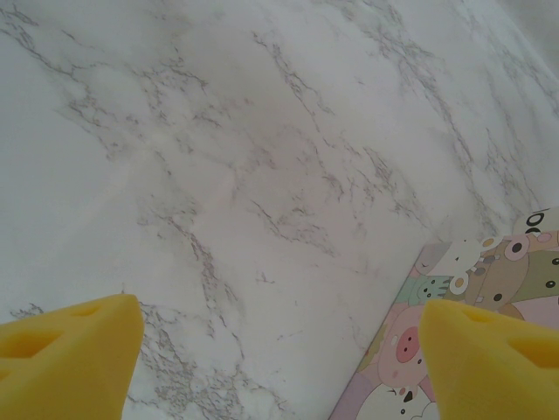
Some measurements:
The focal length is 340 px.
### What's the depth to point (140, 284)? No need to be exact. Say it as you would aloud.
twenty-two centimetres

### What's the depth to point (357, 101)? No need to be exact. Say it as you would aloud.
thirty-two centimetres

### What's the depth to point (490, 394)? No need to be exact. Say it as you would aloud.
six centimetres

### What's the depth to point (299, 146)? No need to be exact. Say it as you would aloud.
twenty-nine centimetres

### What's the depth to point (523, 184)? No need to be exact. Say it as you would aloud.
forty-one centimetres

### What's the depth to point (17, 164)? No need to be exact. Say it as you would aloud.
twenty-one centimetres

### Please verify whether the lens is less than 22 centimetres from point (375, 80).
no

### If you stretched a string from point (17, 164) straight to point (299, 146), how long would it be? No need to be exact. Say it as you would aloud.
twenty centimetres

